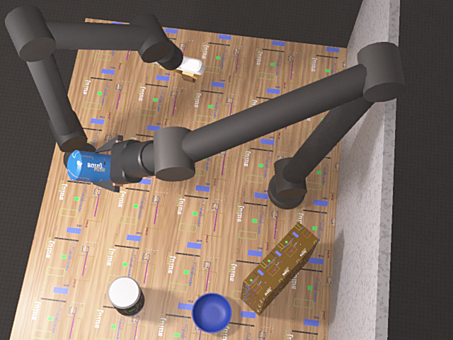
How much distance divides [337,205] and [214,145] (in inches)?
23.84

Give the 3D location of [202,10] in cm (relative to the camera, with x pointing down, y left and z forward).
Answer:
(-65.3, 9.7, 279.3)

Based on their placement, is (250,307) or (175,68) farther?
(250,307)

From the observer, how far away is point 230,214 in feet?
5.681

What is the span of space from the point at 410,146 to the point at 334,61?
2.689ft

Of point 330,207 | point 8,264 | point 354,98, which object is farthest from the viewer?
point 8,264

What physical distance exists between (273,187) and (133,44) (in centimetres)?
56.1

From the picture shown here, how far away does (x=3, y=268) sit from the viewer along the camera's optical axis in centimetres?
238.9

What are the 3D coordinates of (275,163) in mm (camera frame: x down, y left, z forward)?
(-16, -120, 1659)

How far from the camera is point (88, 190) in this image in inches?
68.90

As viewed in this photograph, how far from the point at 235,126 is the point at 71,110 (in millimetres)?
464

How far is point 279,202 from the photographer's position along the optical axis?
170.9cm

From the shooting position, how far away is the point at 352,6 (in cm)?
281.0

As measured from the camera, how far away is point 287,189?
161.7 cm

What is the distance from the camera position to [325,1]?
2819 mm

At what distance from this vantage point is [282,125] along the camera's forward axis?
1.211 metres

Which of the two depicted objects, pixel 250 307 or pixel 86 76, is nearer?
pixel 250 307
